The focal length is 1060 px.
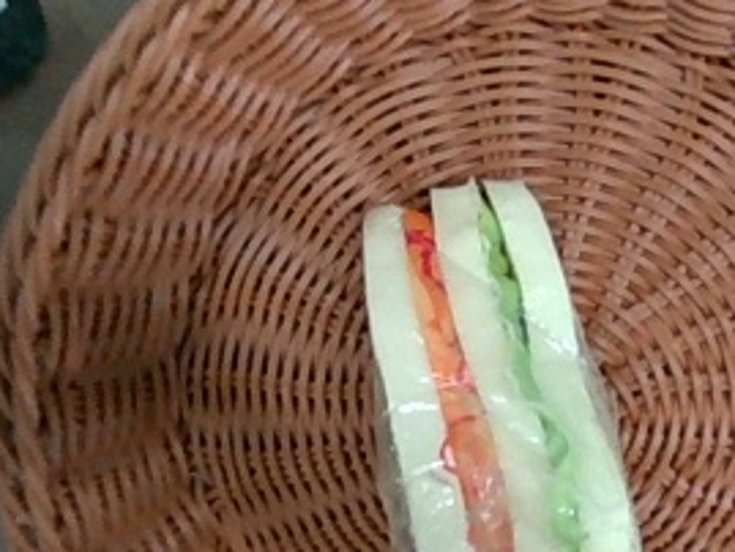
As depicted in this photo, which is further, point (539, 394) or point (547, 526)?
point (539, 394)

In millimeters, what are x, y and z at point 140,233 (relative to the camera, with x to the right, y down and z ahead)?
(-60, -11, 303)

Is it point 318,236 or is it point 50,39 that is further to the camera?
point 50,39

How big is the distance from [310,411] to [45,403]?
2.81 inches

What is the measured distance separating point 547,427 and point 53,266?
0.136m

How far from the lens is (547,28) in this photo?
0.301 meters

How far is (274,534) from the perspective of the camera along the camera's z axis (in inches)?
12.85

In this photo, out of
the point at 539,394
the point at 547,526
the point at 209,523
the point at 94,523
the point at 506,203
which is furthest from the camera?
the point at 209,523

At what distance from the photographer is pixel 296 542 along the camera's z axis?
0.324 meters

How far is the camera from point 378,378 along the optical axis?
261mm

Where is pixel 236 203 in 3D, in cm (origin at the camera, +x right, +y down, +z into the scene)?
(-3.7, -2.0, 32.3)

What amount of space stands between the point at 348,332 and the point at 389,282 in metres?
0.045

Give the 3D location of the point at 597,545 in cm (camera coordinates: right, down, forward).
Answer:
(4.9, 5.8, 21.9)

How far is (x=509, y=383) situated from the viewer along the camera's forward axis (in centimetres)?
24.6

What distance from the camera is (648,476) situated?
0.985 ft

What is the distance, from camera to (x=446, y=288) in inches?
10.49

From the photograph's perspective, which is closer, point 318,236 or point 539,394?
point 539,394

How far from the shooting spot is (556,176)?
298 mm

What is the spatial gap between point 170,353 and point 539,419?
0.128 meters

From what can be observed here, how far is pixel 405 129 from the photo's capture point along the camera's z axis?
0.305 meters

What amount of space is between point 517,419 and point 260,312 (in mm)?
104

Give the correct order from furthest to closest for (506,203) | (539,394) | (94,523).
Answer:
(94,523) → (506,203) → (539,394)

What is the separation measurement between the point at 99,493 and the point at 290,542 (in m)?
0.057
